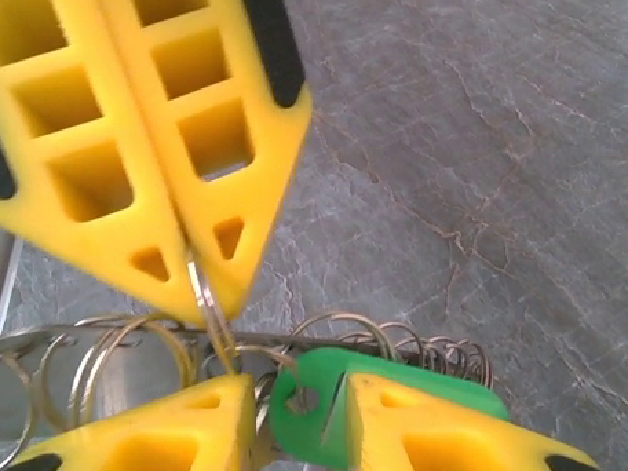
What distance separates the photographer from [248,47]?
0.08 metres

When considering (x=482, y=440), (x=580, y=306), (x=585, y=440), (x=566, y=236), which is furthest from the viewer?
(x=566, y=236)

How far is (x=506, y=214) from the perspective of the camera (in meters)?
0.28

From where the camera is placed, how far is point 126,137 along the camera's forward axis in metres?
0.08

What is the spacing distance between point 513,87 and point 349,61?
0.11 metres

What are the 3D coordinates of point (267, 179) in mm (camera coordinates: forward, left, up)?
(83, 7, 9)

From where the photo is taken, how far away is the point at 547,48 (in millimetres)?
359

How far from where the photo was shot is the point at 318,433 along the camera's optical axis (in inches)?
3.89

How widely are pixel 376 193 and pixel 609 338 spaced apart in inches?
5.19

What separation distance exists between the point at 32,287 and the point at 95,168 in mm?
250

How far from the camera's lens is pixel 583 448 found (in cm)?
21.6

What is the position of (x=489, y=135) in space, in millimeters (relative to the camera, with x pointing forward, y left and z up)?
(318, -104, 59)

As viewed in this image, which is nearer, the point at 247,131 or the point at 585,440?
the point at 247,131

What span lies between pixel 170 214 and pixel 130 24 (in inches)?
1.11

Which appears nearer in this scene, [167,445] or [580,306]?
[167,445]

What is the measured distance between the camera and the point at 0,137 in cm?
7.3

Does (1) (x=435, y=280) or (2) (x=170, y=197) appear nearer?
(2) (x=170, y=197)

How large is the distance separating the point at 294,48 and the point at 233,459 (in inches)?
2.30

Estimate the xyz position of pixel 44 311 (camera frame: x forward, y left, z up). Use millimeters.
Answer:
(283, 143, -40)

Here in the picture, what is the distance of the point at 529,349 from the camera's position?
0.792 ft

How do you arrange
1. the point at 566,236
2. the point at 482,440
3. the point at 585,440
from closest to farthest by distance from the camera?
1. the point at 482,440
2. the point at 585,440
3. the point at 566,236

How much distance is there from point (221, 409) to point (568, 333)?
0.21m

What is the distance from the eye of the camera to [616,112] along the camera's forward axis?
317 mm
